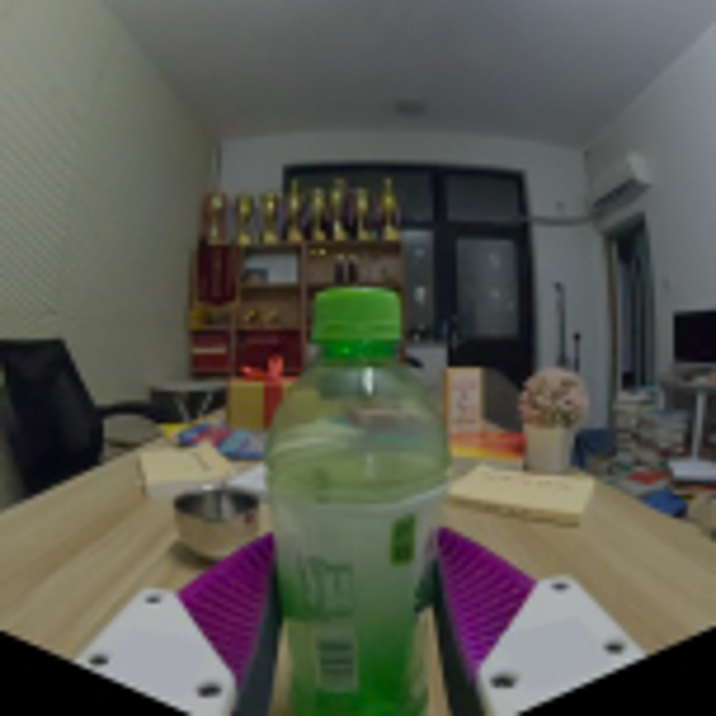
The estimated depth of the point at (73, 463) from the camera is 122.5 cm.
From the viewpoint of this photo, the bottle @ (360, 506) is 9.7 cm away.
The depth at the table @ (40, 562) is 26.2 cm.
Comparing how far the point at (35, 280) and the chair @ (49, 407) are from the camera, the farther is the point at (35, 280).
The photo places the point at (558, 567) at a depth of 31.5 cm.
